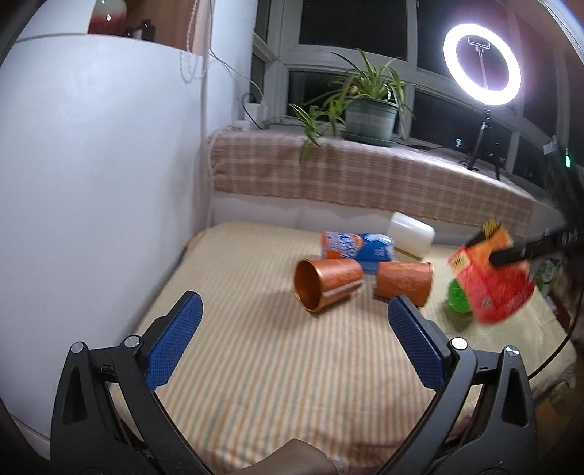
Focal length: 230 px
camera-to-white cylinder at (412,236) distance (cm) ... 40.6
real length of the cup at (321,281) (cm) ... 9.7
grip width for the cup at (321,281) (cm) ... 6.1
